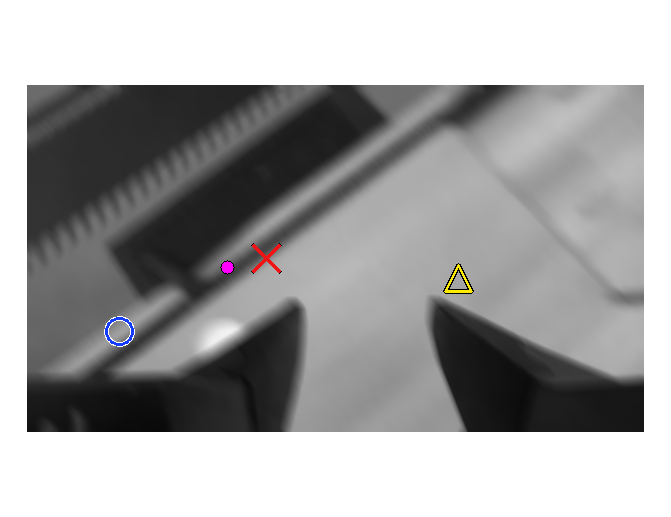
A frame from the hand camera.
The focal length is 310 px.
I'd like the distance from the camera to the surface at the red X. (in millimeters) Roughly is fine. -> 251
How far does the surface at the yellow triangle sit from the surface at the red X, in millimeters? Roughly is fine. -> 153
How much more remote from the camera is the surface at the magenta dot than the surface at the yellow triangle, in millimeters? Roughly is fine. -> 44
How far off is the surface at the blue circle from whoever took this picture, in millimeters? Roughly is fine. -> 293
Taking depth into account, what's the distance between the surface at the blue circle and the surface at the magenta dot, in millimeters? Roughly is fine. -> 121
